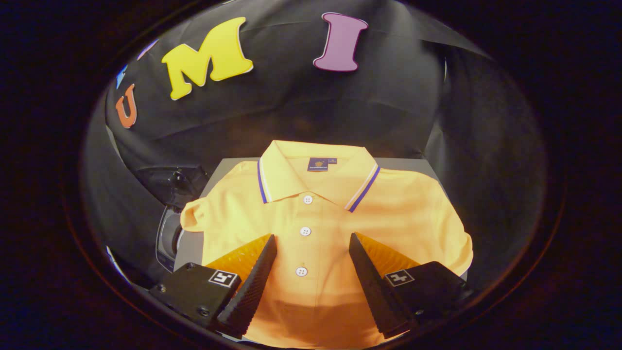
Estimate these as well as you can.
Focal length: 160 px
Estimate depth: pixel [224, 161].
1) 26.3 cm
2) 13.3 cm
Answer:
1
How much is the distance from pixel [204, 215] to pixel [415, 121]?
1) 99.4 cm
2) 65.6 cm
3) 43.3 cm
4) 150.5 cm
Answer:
2
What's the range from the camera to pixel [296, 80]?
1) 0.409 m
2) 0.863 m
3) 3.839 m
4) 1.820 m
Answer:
1
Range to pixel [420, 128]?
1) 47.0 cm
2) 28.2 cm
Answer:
1
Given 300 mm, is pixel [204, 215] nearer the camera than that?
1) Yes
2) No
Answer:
1
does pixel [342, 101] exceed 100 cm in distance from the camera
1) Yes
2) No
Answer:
2
